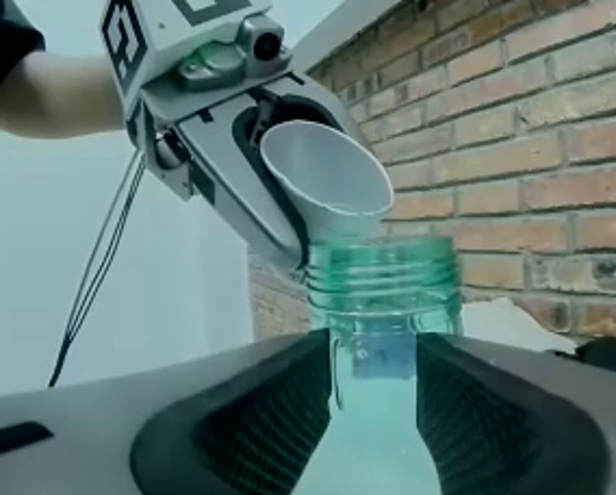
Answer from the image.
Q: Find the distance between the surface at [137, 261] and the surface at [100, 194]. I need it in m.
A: About 0.32 m
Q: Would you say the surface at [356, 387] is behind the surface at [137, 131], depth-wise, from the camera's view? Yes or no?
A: No
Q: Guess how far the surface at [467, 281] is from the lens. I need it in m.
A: About 0.52 m
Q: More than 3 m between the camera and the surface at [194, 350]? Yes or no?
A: No
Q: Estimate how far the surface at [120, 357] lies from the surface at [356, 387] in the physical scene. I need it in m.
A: About 1.57 m
